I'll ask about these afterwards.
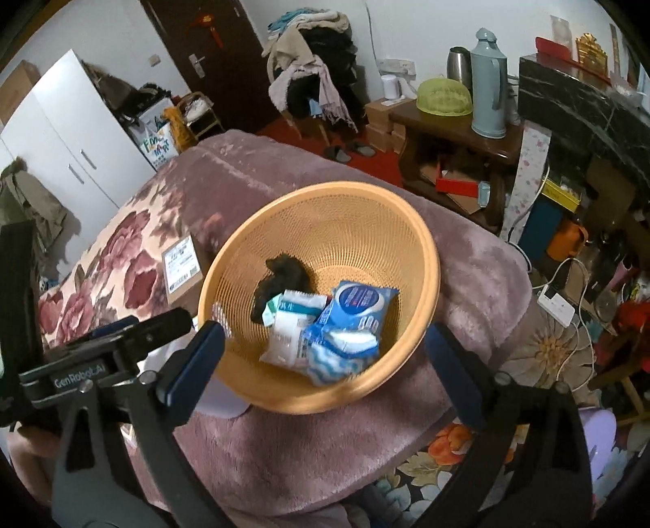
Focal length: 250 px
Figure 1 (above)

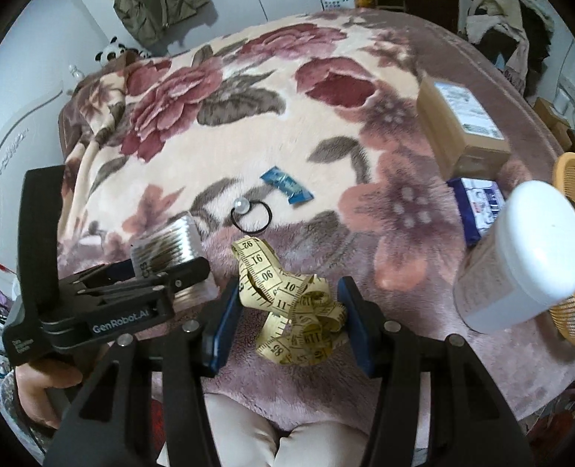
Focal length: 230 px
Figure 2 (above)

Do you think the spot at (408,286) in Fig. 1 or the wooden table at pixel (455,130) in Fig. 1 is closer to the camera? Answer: the spot at (408,286) in Fig. 1
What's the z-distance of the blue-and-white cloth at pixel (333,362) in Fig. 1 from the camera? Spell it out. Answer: twenty-five centimetres
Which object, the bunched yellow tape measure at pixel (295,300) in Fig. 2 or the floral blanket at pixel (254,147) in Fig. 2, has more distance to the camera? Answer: the floral blanket
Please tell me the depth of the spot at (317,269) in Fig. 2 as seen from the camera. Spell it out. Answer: twenty-six centimetres
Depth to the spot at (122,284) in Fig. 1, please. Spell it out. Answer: sixty centimetres
